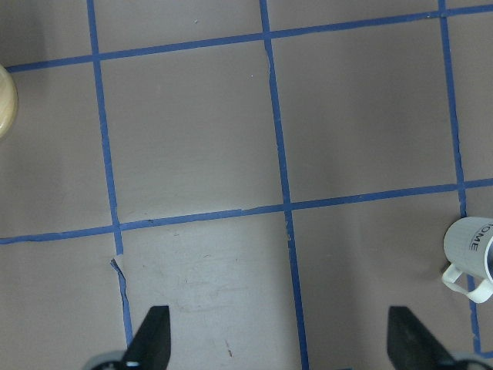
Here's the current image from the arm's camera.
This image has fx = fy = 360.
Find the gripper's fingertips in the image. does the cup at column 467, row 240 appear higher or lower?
In the image, the cup at column 467, row 240 appears higher than the gripper's fingertips.
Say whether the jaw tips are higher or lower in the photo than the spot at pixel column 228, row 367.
In the photo, the jaw tips appear higher than the spot at pixel column 228, row 367.
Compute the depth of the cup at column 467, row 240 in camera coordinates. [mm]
436 millimetres.
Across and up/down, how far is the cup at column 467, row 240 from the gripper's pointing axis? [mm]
Move 254 millimetres to the right and 40 millimetres down.
